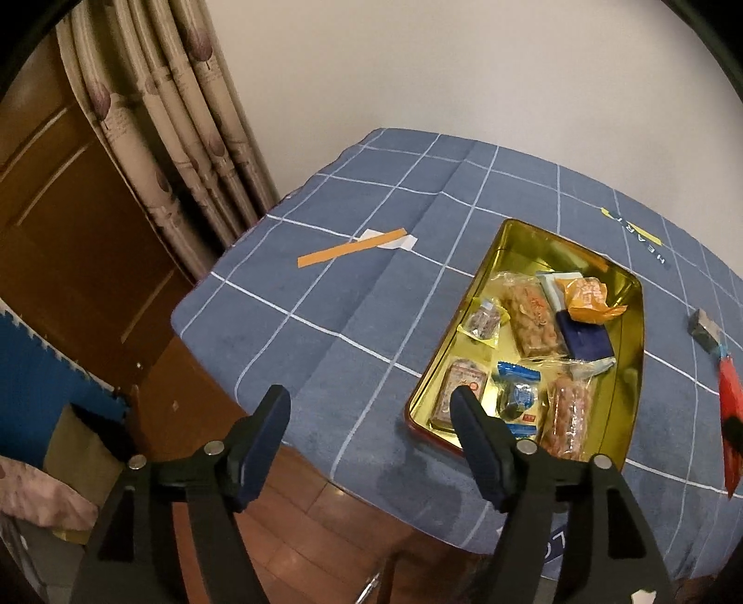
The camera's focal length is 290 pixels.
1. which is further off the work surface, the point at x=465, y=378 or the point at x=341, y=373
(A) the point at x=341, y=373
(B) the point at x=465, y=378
B
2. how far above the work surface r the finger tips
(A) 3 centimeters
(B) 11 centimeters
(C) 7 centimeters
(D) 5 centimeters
B
